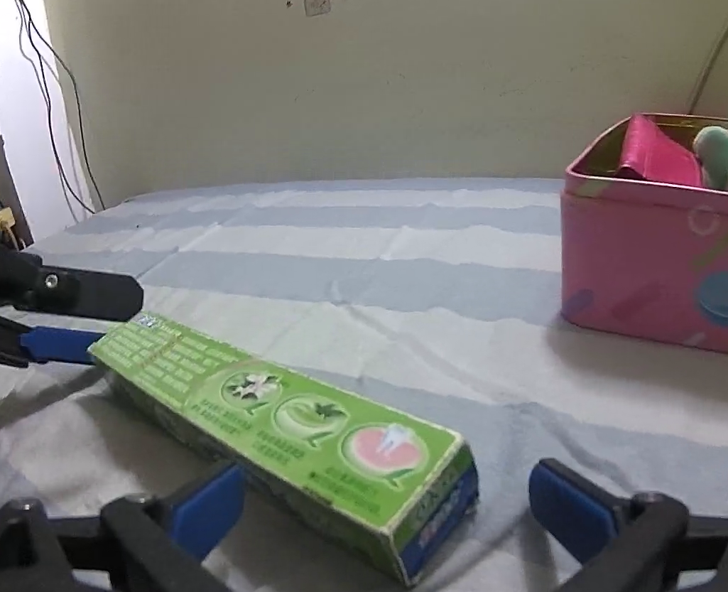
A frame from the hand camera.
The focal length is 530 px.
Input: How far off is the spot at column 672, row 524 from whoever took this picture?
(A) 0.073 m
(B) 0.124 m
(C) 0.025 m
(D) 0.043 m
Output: A
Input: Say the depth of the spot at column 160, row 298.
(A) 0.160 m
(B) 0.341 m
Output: B
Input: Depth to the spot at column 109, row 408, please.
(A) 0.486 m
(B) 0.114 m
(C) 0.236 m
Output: C
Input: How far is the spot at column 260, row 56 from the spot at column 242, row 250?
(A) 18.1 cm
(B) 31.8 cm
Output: B
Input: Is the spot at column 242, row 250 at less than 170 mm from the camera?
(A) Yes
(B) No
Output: B
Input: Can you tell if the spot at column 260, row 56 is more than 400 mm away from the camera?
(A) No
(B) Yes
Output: B
